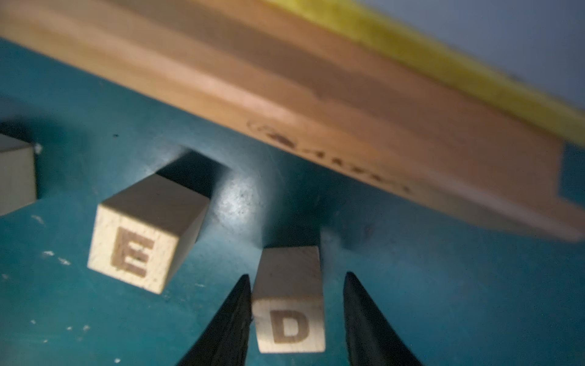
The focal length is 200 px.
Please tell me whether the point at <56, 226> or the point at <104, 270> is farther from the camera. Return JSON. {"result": "point at <56, 226>"}
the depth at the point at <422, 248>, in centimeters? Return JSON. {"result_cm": 10.9}
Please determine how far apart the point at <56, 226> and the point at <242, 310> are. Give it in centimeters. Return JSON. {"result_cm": 11.4}
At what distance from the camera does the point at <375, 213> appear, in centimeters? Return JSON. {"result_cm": 10.4}
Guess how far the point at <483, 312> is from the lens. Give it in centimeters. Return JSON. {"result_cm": 12.0}
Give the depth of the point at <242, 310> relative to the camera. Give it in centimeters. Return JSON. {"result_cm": 8.1}
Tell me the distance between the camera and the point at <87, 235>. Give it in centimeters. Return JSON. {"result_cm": 11.2}
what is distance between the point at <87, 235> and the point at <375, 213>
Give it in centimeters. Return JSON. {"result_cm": 15.5}
